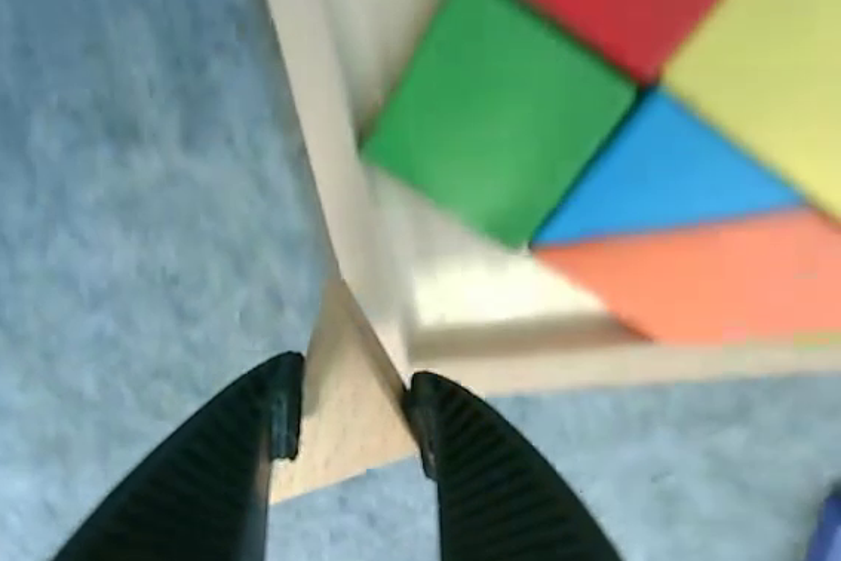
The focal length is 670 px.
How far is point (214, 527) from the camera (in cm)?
8.5
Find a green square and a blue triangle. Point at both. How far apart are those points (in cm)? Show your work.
Green square: at (500, 110), depth ≈ 11.7 cm
Blue triangle: at (668, 172), depth ≈ 11.8 cm
Offset across the image ≈ 3.2 cm
Depth offset = 11.8 - 11.7 = 0.1 cm
Total distance = √(offset across the image² + depth offset²) = √(3.2² + 0.1²) = 3.2 cm
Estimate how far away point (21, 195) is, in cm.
15.2
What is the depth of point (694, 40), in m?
0.11
